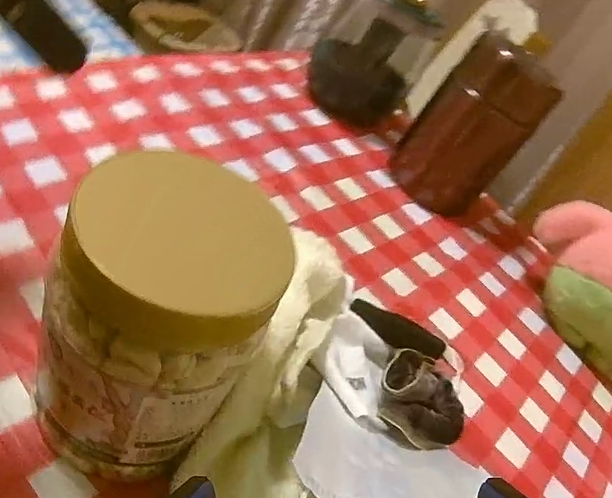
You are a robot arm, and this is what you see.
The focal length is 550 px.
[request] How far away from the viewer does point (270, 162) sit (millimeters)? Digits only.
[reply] 501
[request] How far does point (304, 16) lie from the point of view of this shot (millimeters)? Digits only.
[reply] 1822
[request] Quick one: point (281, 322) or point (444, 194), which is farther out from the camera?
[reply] point (444, 194)
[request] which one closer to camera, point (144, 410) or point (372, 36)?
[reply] point (144, 410)
